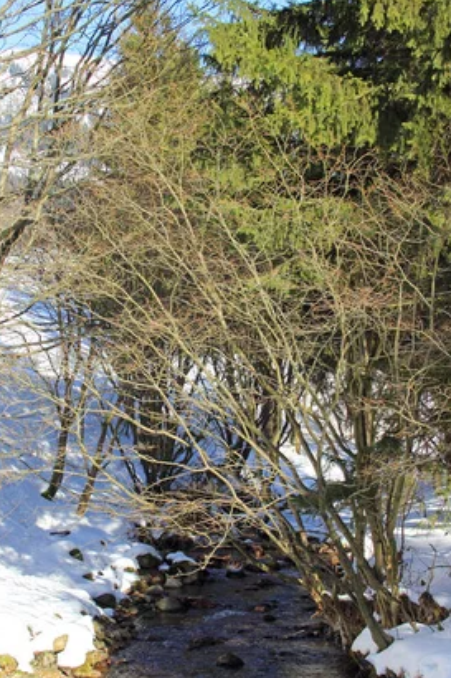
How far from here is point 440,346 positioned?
31.6 feet

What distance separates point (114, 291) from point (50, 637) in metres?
5.13

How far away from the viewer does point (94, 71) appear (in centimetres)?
1771

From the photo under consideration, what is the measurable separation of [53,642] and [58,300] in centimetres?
620

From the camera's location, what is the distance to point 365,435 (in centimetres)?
1187

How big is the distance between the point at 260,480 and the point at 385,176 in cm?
377

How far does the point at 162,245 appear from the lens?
1284 centimetres

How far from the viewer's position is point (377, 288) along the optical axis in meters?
11.5

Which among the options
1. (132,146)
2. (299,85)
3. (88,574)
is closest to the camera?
(299,85)

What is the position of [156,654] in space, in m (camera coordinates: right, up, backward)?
(-0.89, -4.05, -12.29)

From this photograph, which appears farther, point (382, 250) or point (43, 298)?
point (43, 298)

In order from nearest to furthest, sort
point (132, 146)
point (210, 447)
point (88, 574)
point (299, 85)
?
point (299, 85) < point (132, 146) < point (88, 574) < point (210, 447)

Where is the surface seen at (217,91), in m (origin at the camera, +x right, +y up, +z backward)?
(-0.11, 3.09, -12.12)

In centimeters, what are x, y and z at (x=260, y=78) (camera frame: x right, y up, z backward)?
(38, 288, -1074)

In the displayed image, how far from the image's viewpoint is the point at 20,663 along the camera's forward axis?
34.9 ft

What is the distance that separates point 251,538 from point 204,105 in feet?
32.7

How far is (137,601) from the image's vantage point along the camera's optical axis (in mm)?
15004

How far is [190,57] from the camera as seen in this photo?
652 inches

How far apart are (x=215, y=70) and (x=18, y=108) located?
631 centimetres

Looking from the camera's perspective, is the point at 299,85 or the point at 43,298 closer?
the point at 299,85

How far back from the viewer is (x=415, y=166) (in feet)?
36.4

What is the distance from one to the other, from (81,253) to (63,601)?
17.0 feet

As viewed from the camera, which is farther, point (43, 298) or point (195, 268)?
point (43, 298)
